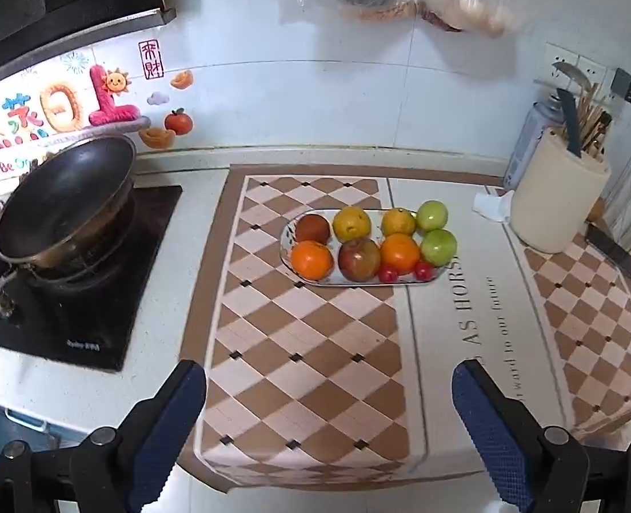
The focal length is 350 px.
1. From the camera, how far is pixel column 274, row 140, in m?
0.684 meters
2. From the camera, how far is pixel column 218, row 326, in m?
0.485 meters
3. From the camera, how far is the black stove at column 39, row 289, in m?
0.509 meters
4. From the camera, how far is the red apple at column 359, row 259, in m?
0.486 meters
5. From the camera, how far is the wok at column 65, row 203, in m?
0.558 meters
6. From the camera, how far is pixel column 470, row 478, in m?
0.953 meters
